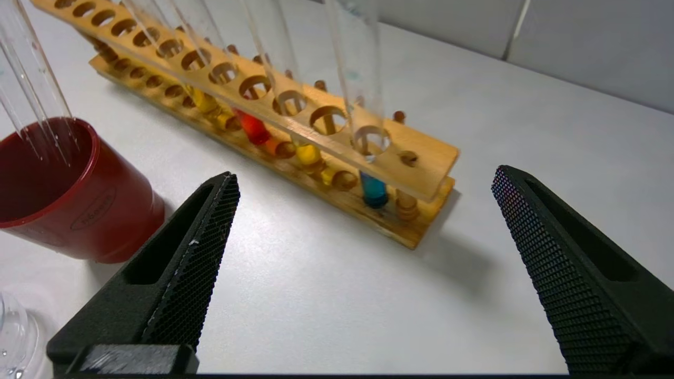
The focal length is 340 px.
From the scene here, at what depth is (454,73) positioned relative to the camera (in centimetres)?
33.2

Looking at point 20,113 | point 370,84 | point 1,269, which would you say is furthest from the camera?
point 1,269

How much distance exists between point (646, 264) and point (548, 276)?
199 mm

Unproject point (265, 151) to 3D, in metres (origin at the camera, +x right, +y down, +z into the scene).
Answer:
(-0.063, -0.036, 0.292)

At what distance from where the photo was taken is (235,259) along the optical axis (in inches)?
10.26

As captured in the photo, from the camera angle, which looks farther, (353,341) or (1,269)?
(1,269)

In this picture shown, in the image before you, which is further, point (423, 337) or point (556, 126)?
point (556, 126)

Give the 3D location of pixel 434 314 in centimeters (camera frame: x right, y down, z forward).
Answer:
(6.2, 8.0, 22.5)

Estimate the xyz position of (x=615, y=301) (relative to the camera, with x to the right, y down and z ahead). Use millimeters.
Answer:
(58, 23, 72)

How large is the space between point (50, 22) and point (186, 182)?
0.38m

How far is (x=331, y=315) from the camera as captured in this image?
0.764 ft

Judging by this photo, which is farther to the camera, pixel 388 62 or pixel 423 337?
pixel 388 62

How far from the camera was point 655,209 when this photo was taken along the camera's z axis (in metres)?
0.24

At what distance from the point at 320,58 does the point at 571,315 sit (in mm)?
340

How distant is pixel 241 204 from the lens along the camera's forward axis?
11.20 inches

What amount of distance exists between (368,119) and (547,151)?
0.623 feet

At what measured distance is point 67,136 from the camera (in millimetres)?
226

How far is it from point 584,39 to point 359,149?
9.12 inches

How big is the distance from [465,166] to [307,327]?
0.17 metres

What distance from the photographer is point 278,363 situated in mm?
221

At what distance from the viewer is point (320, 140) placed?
0.20 meters

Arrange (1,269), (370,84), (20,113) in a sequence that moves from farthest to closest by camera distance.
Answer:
(1,269)
(20,113)
(370,84)

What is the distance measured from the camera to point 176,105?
0.33 m
